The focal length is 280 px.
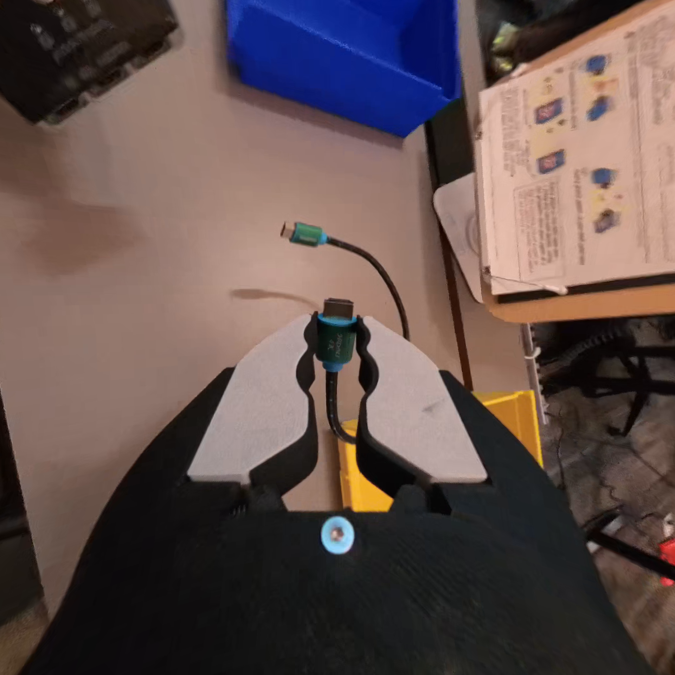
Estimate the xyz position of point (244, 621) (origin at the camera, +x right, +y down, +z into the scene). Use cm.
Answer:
(-1.3, 4.1, 4.1)

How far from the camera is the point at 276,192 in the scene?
382 mm

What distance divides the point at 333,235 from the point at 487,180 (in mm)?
225

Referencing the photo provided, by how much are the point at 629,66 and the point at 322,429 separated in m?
0.555

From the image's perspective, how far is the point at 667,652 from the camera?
2.142 metres

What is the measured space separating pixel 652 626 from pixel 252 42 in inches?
151.54

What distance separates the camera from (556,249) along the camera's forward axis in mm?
358

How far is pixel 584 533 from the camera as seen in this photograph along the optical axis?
5.965 ft

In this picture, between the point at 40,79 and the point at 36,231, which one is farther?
the point at 36,231

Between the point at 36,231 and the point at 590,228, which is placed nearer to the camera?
the point at 36,231

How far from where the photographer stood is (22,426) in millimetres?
270

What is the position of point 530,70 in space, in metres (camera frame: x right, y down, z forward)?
(0.249, -0.345, 0.365)

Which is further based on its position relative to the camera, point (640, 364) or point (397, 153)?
point (640, 364)

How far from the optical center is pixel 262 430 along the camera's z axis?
0.073 metres

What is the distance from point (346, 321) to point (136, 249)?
0.995ft

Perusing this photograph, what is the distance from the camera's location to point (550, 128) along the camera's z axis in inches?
14.00

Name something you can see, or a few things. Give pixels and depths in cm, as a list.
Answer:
- green HDMI plug (336, 346): 13.7 cm
- switch (80, 55): 13.6 cm

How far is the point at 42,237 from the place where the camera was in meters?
0.282
